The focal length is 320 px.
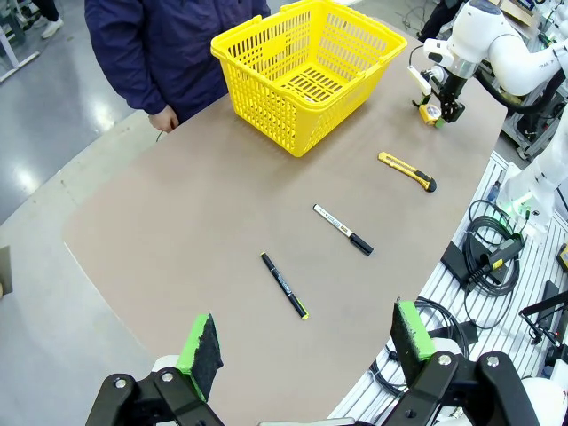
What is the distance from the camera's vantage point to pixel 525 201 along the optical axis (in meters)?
0.78

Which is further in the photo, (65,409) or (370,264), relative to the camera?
(65,409)

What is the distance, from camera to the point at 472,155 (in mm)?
720

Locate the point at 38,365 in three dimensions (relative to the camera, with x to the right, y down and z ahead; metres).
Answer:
(-1.172, 0.717, 1.094)

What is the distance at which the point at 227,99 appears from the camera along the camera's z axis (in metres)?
0.71

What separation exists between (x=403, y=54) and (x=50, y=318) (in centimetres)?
184.4

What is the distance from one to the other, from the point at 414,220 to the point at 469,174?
231mm

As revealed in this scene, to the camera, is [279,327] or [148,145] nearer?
[279,327]

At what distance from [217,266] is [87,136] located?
175.8 centimetres

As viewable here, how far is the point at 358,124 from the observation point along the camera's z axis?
0.71 meters

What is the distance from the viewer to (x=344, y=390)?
1.513 feet

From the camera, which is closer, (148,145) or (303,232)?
(303,232)

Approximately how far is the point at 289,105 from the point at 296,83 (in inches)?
11.44

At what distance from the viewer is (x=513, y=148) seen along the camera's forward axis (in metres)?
2.03

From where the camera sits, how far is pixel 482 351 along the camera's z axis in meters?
0.64

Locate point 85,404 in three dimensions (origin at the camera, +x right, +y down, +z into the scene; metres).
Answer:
(-0.880, 0.842, 1.061)

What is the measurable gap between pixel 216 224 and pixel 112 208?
8.47 inches

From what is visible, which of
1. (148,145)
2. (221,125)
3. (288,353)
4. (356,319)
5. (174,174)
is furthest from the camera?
(148,145)

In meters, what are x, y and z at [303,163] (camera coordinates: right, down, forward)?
(0.043, -0.106, 0.647)

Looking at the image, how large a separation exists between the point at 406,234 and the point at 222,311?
374mm

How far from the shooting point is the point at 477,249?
74.9cm

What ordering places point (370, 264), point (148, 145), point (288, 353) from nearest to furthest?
point (288, 353) → point (370, 264) → point (148, 145)

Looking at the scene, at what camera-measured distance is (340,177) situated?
0.64 metres
